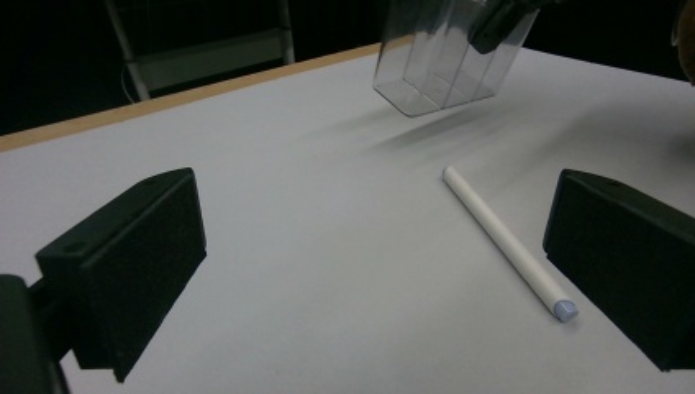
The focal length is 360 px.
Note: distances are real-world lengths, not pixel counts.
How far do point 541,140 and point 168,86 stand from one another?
5.585 ft

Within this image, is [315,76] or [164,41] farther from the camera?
[164,41]

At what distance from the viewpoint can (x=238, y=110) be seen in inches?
17.13

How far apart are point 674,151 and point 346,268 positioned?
33.8cm

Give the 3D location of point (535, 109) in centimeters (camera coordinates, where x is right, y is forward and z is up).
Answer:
(22.2, 41.9, 10.4)

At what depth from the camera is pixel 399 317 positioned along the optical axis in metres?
0.204

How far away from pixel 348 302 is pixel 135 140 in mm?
309

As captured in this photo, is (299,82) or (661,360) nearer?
(661,360)

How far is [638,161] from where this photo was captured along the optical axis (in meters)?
0.323

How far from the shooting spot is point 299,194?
0.986 feet

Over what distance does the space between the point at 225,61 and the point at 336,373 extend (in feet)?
6.053

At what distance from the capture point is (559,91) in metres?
0.461

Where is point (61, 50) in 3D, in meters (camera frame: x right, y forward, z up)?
(-1.160, 1.431, 0.596)

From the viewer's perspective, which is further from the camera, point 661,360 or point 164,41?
point 164,41

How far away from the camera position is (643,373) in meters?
0.175

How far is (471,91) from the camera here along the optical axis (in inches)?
13.37

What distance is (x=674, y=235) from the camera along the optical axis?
0.206 ft
